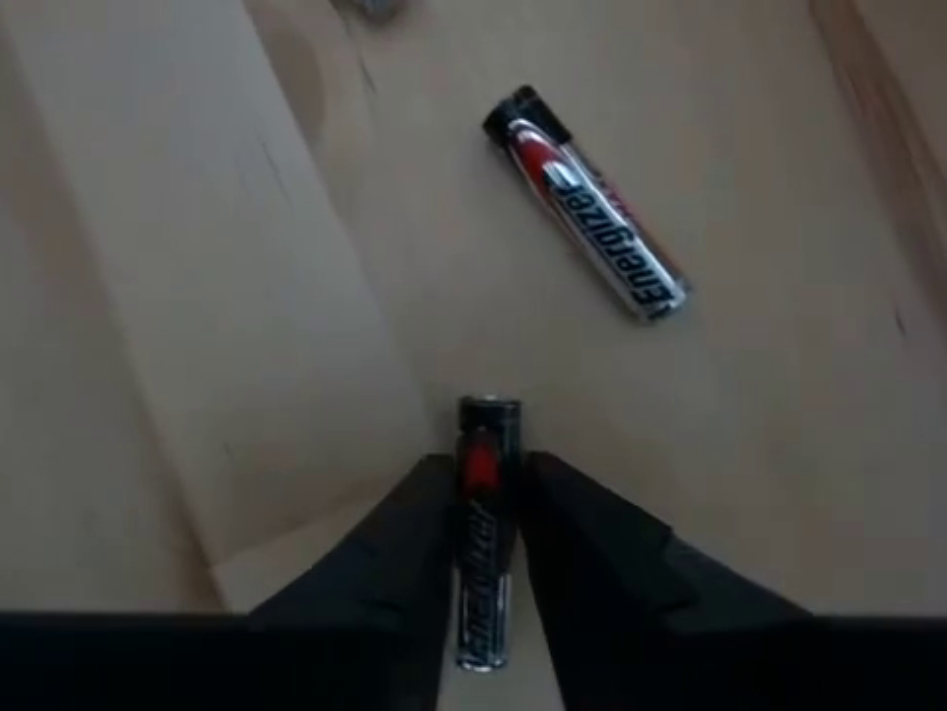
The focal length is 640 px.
Depth to the battery seen at (525, 129), please. (Unit: cm)
Approximately 9.4 centimeters
